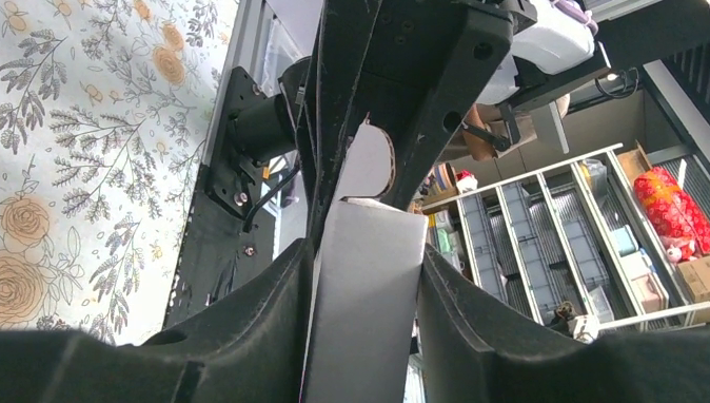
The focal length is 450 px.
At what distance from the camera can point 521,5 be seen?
30.4 centimetres

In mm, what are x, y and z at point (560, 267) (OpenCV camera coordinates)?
(1758, 562, 3797)

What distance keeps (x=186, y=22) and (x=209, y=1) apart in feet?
0.252

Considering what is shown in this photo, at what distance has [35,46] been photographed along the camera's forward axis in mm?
315

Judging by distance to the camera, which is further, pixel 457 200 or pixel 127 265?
pixel 457 200

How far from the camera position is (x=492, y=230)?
4.214 meters

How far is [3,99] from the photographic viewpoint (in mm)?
284

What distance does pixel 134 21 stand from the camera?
0.416m

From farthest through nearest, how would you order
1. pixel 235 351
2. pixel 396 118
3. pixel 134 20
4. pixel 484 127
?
1. pixel 484 127
2. pixel 134 20
3. pixel 396 118
4. pixel 235 351

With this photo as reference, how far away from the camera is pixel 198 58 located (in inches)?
19.46

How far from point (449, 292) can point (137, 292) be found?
0.964 ft

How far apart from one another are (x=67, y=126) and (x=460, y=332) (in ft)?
1.102

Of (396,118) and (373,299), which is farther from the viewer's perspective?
(396,118)

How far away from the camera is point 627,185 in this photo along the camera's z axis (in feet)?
12.535

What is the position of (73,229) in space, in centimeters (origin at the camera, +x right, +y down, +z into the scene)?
(-18.3, 1.8, 29.9)

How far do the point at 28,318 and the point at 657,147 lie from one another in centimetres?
494.3

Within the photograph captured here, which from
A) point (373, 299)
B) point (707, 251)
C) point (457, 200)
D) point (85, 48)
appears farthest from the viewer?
point (457, 200)

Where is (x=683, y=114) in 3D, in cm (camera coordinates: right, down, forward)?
(308.5, -81.5, 407.9)

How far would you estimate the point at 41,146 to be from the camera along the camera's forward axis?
0.297 meters

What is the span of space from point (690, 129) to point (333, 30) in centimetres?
496.7

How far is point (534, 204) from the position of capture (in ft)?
13.571

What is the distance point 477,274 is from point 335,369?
162.00 inches

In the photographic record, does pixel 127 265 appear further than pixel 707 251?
No
